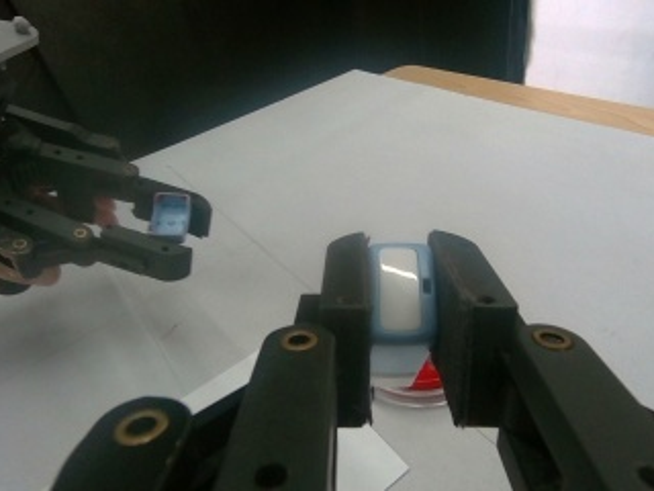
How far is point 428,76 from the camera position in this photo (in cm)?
60.5

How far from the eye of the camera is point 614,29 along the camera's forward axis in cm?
137.8

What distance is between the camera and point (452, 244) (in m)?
0.092

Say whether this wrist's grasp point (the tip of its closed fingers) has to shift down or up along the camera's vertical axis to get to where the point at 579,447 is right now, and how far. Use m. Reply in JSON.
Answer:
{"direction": "down", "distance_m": 0.016}

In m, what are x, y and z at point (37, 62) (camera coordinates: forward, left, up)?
(0.990, 0.615, 0.392)

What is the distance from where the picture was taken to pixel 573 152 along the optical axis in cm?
34.9

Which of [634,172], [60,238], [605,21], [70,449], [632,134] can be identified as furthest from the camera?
[605,21]

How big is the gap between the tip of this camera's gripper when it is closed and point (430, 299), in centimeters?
2.5

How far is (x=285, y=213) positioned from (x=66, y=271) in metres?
0.172

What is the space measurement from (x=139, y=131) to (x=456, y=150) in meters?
0.969

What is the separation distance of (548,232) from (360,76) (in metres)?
0.386

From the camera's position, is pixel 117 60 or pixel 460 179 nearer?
pixel 460 179

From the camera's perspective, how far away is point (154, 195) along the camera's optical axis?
22.2 centimetres

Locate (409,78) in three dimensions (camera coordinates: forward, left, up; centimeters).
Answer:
(60.3, -11.5, 22.9)

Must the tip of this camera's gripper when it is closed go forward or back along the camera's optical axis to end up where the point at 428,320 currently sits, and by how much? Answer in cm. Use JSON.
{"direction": "back", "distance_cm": 2.6}

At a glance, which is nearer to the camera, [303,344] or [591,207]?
[303,344]

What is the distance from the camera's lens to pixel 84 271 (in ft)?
1.143

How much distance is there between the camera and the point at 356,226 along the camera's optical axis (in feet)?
1.074

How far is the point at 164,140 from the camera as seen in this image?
3.846ft

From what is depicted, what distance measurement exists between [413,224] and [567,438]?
0.271 meters

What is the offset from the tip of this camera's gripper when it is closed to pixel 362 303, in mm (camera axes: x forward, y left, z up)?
(-36, 11, -4)

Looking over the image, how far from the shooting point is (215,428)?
0.065 m

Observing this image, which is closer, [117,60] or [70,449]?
[70,449]

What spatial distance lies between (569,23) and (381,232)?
1588mm

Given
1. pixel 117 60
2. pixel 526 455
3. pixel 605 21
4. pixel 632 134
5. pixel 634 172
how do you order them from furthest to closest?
1. pixel 605 21
2. pixel 117 60
3. pixel 632 134
4. pixel 634 172
5. pixel 526 455

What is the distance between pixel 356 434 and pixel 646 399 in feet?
0.422

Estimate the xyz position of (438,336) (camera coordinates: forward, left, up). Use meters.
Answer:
(0.086, -0.022, -0.018)
